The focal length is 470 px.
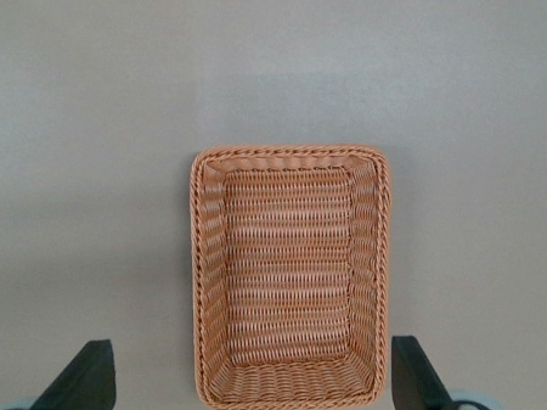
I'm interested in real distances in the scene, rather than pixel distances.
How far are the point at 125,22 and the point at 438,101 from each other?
42.0cm

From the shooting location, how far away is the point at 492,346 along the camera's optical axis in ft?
2.197

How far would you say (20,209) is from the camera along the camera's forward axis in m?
0.628

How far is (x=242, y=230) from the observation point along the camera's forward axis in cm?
63.7

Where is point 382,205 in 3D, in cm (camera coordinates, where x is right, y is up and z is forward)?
(13.4, 0.0, 57.5)

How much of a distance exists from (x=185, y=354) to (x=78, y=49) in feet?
1.413

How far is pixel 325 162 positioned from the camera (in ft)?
1.993

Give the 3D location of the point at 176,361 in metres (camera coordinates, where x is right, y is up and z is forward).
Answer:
(-0.133, -0.215, 0.665)

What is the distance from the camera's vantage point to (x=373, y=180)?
585 millimetres

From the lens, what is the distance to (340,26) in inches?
23.42

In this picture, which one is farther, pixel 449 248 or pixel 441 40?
pixel 449 248

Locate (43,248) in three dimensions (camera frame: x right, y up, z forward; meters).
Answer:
(-0.307, -0.058, 0.637)

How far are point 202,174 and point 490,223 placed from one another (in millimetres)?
395

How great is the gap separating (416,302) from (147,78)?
47.2 cm

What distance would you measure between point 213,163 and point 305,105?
144 mm

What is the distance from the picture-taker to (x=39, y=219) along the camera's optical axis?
631 millimetres

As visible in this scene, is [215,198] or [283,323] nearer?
[215,198]

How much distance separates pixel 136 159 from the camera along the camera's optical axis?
0.620 metres

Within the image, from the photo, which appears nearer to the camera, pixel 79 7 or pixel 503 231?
pixel 79 7

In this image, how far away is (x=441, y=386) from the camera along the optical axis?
119 millimetres

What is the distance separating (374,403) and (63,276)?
0.466 meters
